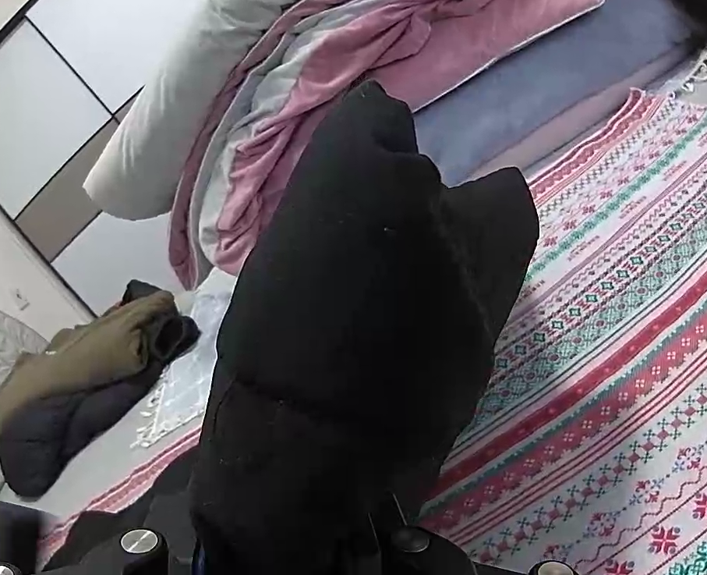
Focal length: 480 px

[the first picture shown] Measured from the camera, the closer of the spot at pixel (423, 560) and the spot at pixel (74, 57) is the spot at pixel (423, 560).
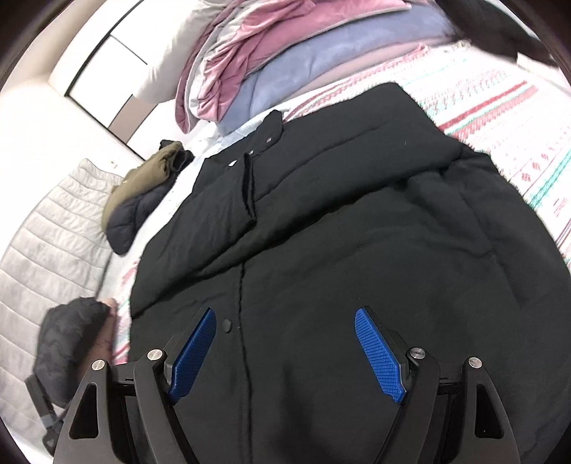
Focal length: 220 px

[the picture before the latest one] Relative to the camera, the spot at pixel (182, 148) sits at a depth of 63 cm.
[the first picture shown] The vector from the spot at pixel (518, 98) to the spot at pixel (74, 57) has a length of 199 cm.
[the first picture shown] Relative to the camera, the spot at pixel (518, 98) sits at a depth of 56 cm.
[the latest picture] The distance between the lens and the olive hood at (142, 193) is 72 cm.
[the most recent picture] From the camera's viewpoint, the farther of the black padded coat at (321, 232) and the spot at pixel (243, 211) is the spot at pixel (243, 211).
